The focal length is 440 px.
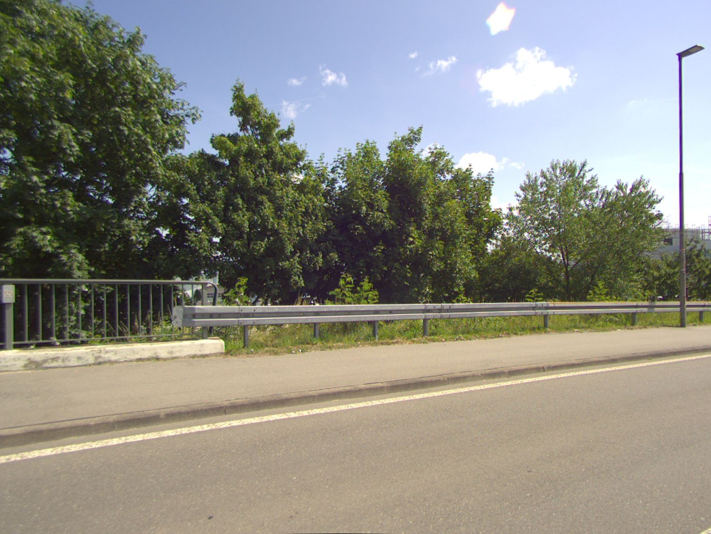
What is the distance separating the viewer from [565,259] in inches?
734

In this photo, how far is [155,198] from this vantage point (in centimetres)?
1208

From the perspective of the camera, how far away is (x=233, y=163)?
31.3ft

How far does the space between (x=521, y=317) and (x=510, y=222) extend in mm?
7334

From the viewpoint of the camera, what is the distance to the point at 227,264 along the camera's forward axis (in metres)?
9.06

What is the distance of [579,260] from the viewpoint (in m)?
16.3

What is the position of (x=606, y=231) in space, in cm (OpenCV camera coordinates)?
(912, -124, 1621)

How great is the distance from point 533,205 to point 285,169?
37.3 ft

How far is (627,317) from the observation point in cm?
1355

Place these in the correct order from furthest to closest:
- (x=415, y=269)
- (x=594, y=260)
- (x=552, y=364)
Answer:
(x=594, y=260)
(x=415, y=269)
(x=552, y=364)

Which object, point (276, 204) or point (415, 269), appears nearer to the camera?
point (276, 204)

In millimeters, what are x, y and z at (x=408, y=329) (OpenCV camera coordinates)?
(1057, 1220, 8905)

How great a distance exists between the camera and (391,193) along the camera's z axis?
39.7 feet

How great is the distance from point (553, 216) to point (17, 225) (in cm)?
1494

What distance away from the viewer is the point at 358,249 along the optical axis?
11.4m

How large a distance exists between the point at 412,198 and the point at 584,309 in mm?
5558

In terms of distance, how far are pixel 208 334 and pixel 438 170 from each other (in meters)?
8.07

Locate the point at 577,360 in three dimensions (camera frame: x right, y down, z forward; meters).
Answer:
(3.70, 1.49, 7.40)

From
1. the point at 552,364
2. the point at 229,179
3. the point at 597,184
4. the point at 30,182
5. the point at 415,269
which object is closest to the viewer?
the point at 552,364

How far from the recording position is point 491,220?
17.5m

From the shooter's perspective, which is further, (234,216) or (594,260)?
(594,260)

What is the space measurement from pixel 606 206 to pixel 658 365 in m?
10.4

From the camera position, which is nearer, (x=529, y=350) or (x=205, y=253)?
(x=529, y=350)
